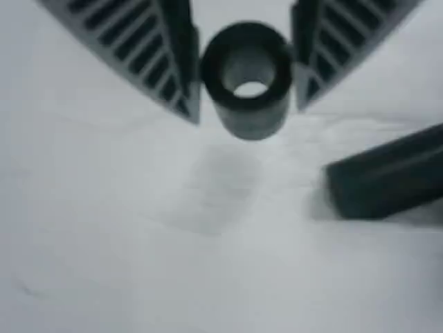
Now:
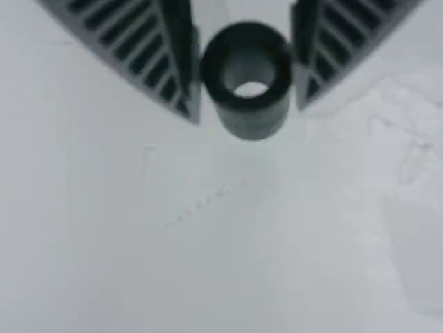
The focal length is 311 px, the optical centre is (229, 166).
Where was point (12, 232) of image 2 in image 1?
[95, 162]
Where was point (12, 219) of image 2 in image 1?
[97, 148]
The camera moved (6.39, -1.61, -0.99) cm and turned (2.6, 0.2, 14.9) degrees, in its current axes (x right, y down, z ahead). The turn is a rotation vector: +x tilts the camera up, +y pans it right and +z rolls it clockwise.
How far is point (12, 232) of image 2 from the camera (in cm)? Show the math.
Match in image 1: (95, 162)
Lens distortion: small
Corrected for the turn = (95, 162) rotated by (-2.6, -0.2, -14.9) degrees = (99, 211)
Shift in x = 99 - 12 = 87 px
Pixels from centre = 99 - 229 = -130 px
Depth = (focal length * move right - pixels from centre * move ahead) / shift = (311 * 6.39 - (-130) * (-0.99)) / 87 = (1987.29 - 128.7) / 87 = 1858.59 / 87 = 21.4 cm
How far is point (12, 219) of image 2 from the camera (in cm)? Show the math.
Match in image 1: (97, 148)
Lens distortion: small
Corrected for the turn = (97, 148) rotated by (-2.6, -0.2, -14.9) degrees = (97, 197)
Shift in x = 97 - 12 = 85 px
Pixels from centre = 97 - 229 = -132 px
Depth = (focal length * move right - pixels from centre * move ahead) / shift = (311 * 6.39 - (-132) * (-0.99)) / 85 = (1987.29 - 130.68) / 85 = 1856.61 / 85 = 21.8 cm
